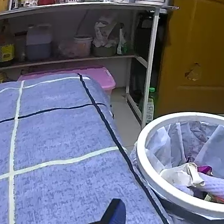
Judging from the image, how far is the spot at pixel (77, 28) from the blue checked bed cover at (14, 165)?
=> 1.26 m
How far is the blue checked bed cover at (14, 165) from me, looking through this camera?
=> 0.27 m
From the camera, how far is the spot at pixel (33, 21)?
=> 1.21 m
The spot at pixel (53, 49): more than 0.85 m from the lens or not? Answer yes or no.
=> yes
As seen in the photo, which lies farther from the camera: the spot at pixel (23, 21) or the spot at pixel (39, 183)?
=> the spot at pixel (23, 21)
Can you tell how far the spot at pixel (96, 40) is from the camera?
=> 1.27 m
The spot at pixel (84, 39) — depth?
=> 1.25 m
Work out how far the spot at pixel (77, 28) is from the camera's viewpoint.
=> 1.37 m
